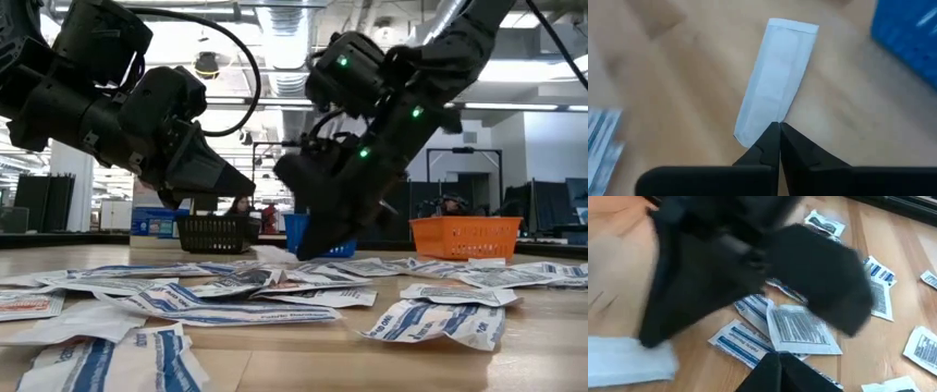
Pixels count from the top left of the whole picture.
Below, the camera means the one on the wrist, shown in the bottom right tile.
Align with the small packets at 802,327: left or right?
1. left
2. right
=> 2
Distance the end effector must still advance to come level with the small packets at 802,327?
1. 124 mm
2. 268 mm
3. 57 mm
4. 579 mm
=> 1
